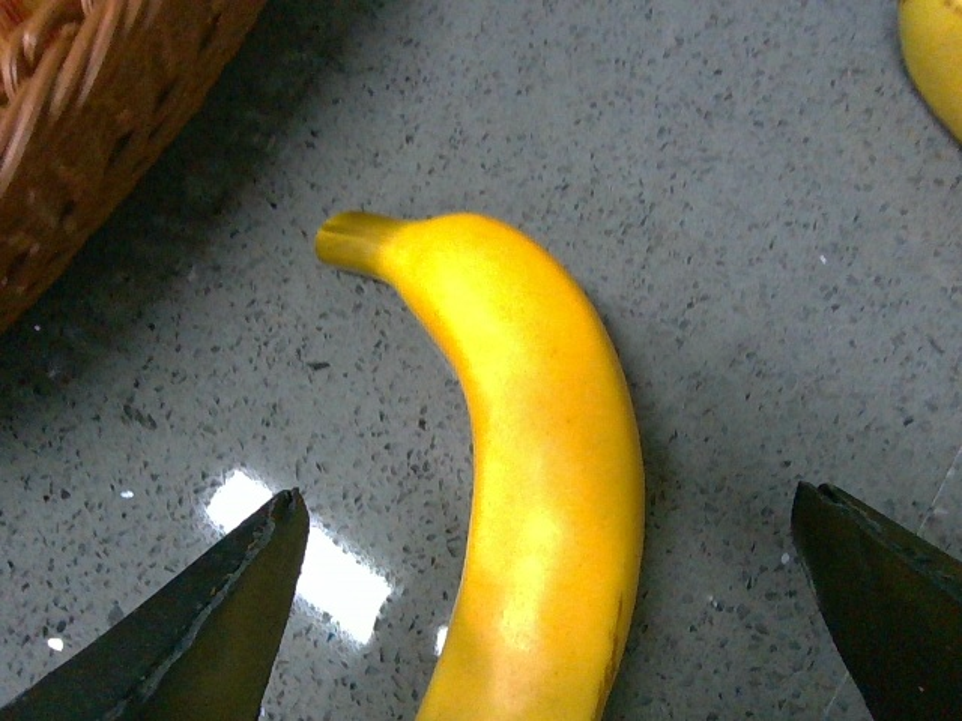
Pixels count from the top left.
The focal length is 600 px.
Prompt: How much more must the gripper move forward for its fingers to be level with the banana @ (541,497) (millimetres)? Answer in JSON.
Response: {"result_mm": 12}

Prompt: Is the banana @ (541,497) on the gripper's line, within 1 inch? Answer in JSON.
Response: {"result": true}

